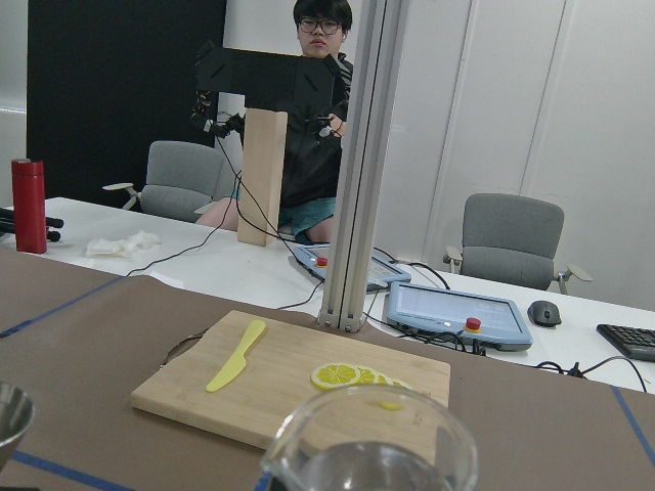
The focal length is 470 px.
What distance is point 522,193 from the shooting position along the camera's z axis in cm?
247.4

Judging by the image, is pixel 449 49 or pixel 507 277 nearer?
pixel 507 277

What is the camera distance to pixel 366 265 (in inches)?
27.29

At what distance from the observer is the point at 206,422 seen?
1.589 feet

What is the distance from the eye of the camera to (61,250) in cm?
119.4

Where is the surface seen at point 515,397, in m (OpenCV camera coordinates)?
(0.244, 0.201, 0.619)

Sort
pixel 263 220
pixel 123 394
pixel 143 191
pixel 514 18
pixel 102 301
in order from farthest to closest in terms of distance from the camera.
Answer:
pixel 143 191, pixel 514 18, pixel 263 220, pixel 102 301, pixel 123 394

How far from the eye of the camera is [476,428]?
0.549 meters

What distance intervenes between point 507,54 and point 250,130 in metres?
1.576

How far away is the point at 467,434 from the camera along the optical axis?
0.978 ft

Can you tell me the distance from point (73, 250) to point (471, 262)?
5.194ft

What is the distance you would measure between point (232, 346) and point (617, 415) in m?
0.506

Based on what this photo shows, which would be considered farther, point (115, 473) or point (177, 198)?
point (177, 198)

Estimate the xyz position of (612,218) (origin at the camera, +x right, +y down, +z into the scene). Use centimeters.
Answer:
(145.4, -13.1, 242.2)

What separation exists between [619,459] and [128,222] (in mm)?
1393

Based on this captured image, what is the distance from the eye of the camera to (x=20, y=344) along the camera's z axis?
0.599m

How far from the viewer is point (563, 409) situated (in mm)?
605

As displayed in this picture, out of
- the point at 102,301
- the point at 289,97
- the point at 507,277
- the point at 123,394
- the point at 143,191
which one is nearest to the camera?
the point at 123,394

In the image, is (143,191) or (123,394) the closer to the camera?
(123,394)

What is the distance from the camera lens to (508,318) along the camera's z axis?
1.053 metres

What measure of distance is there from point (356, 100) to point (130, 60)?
2.364m

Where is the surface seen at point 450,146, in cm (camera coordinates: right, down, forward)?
(64.1, -51.0, 248.5)

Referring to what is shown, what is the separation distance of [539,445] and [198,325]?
474mm
